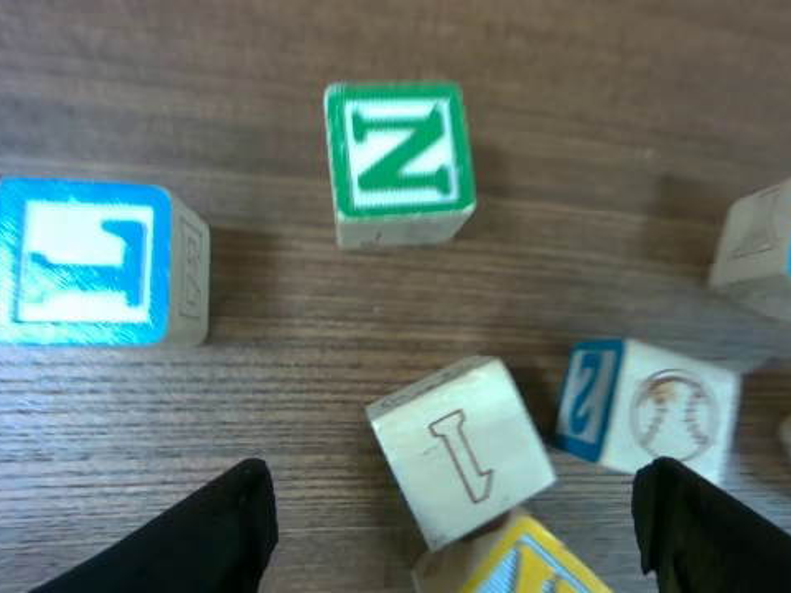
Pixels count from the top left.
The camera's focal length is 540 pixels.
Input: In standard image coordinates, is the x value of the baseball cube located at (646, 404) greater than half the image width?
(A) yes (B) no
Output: A
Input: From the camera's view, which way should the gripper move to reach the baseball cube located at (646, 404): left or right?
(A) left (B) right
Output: B
